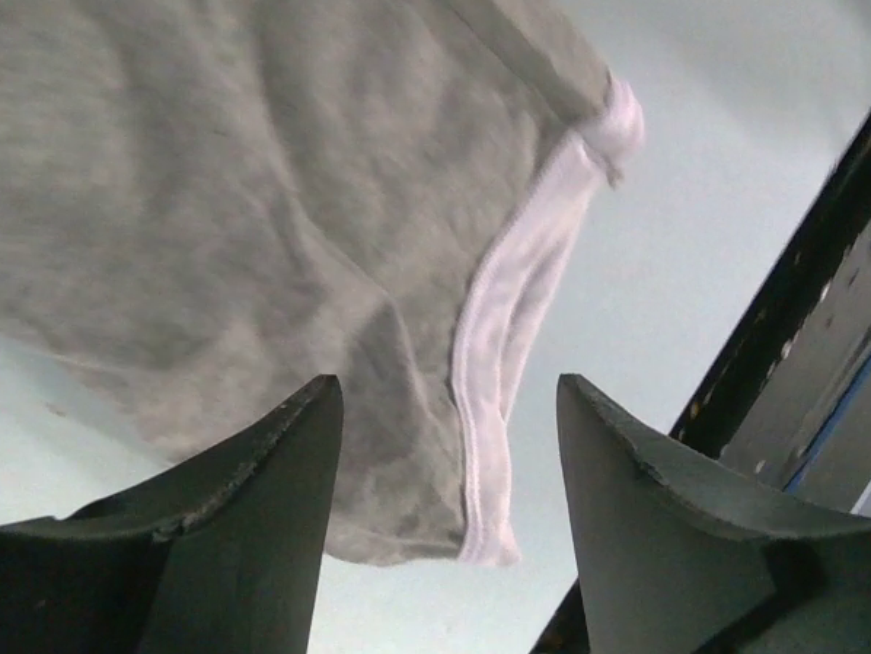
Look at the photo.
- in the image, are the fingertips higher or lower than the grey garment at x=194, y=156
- lower
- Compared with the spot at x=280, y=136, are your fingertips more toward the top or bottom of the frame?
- bottom
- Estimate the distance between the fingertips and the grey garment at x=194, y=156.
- 88 mm
